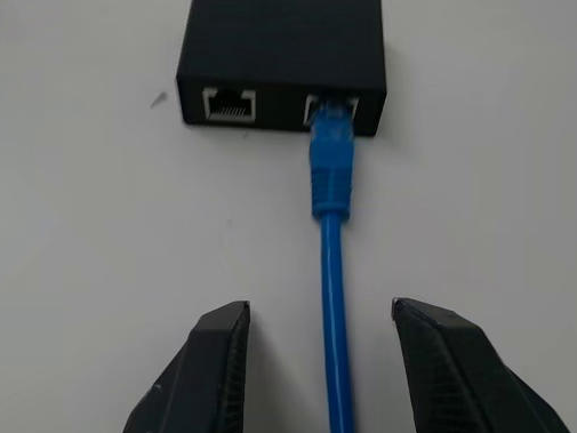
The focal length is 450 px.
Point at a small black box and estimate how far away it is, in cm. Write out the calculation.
Location: (261, 63)
Endpoints: (178, 67), (384, 67)
Span in pixels = 384 − 178 = 206 px
Physical span ≈ 5.5 cm
Distance = focal length × physical span / span in pixels = 450 × 5.5 / 206 = 12.0 cm
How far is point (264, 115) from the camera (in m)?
0.129
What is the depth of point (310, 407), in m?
0.104
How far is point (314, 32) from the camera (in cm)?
12.6
